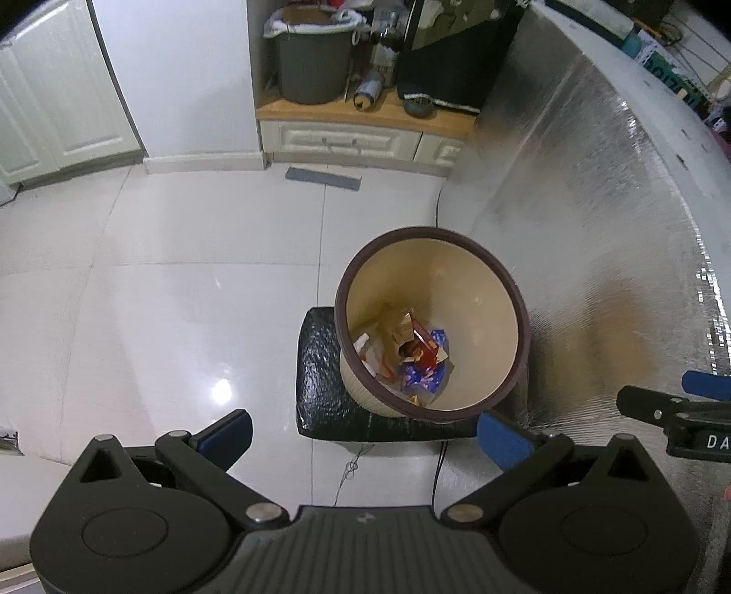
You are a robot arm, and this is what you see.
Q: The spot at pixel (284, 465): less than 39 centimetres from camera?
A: No
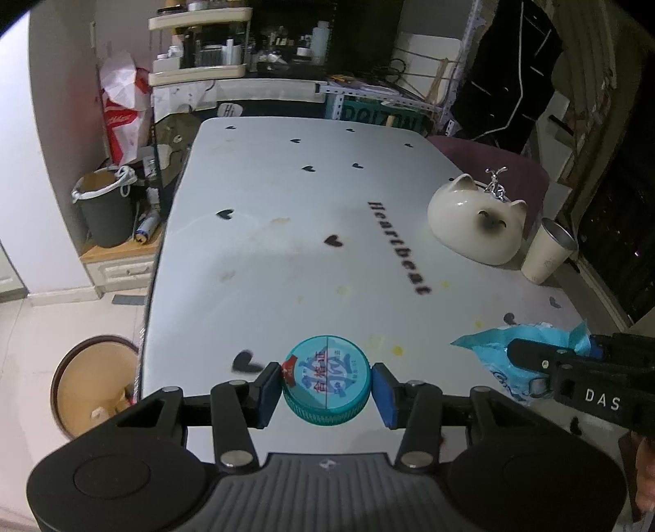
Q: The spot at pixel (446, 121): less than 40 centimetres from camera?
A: No
